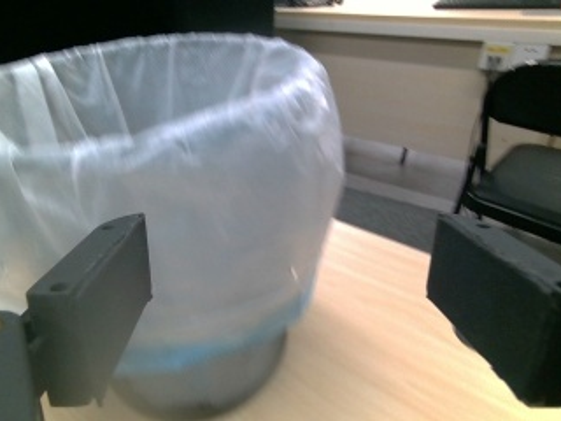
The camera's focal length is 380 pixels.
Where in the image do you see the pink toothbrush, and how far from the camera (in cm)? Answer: I can't spot any pink toothbrush.
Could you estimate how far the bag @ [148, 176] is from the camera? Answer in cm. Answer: About 15.9 centimeters.
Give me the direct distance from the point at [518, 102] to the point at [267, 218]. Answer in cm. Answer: Around 95.5 centimeters, point to point.
